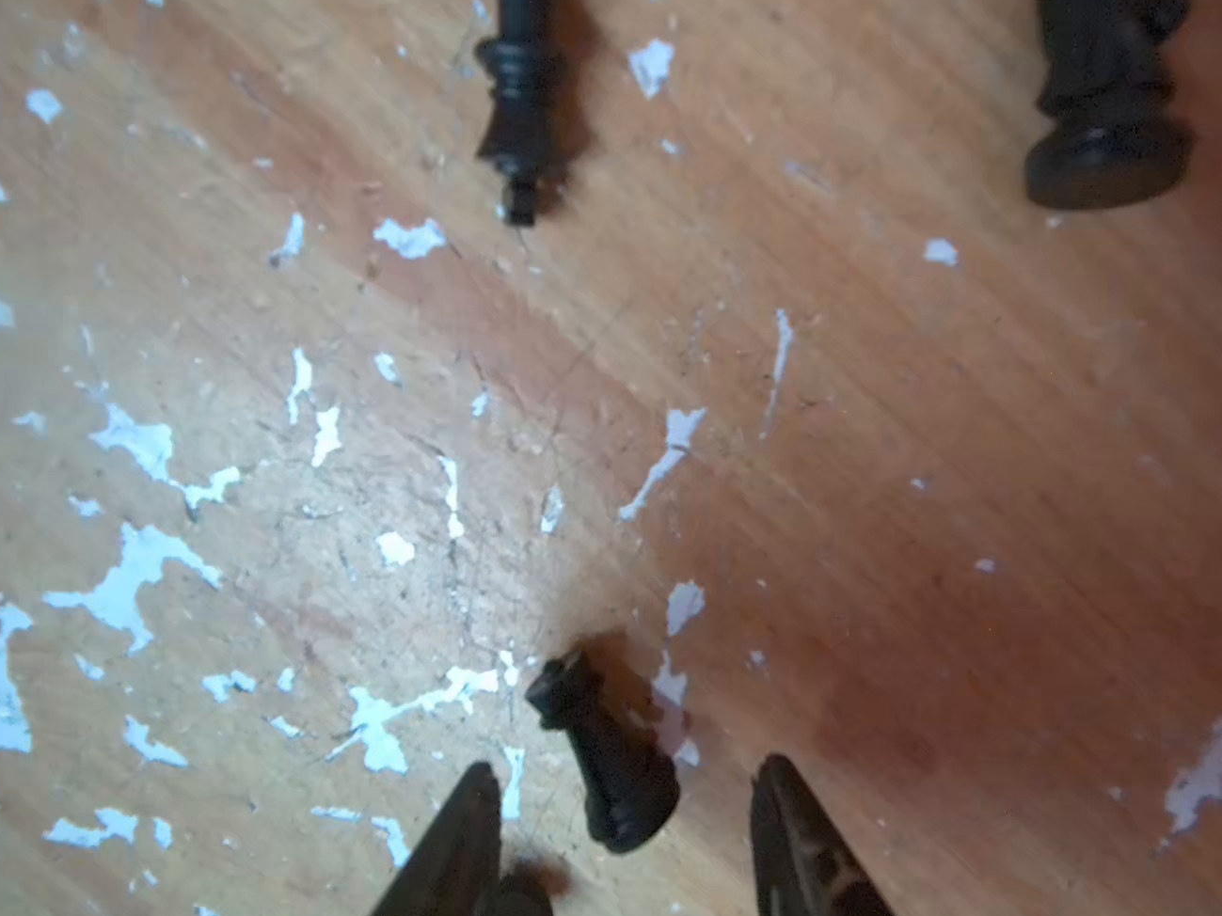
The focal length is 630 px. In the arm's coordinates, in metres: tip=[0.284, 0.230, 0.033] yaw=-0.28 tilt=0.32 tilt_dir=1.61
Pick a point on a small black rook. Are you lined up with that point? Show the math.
Small black rook: at (608, 765)
Going straight down, the gripper lands at: (640, 752)
Offset right in the picture ≈ -0.005 m
Offset up in the picture ≈ -0.001 m
Picture right, in the arm's axes = (cos(yaw), sin(yaw)) = (cos(-0.28), sin(-0.28)) = (0.961, -0.276)
Picture up, in the arm's axes = (-sin(yaw), cos(yaw)) = (0.276, 0.961)
Move = offset right * picture right + offset up * picture up = -0.005 * (0.961, -0.276) + (-0.001) * (0.276, 0.961) = (-0.005, 0.000) m
Target = tip + move = (0.284, 0.230) + (-0.005, 0.000) = (0.279, 0.230) m
Distance to move = sqrt((-0.005)^2 + 0.000^2) = 0.005 m
Lined up (within 0.02 m)? 0.005 < 0.02, so yes
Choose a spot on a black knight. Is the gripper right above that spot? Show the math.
Black knight: at (1110, 81)
Going straight down, the gripper lands at: (640, 752)
Offset right in the picture ≈ 0.059 m
Offset up in the picture ≈ 0.094 m
Picture right, in the arm's axes = (cos(yaw), sin(yaw)) = (cos(-0.28), sin(-0.28)) = (0.961, -0.276)
Picture up, in the arm's axes = (-sin(yaw), cos(yaw)) = (0.276, 0.961)
Move = offset right * picture right + offset up * picture up = 0.059 * (0.961, -0.276) + 0.094 * (0.276, 0.961) = (0.083, 0.074) m
Target = tip + move = (0.284, 0.230) + (0.083, 0.074) = (0.367, 0.304) m
Distance to move = sqrt(0.083^2 + 0.074^2) = 0.111 m
Lined up (within 0.02 m)? 0.111 >= 0.02, so no
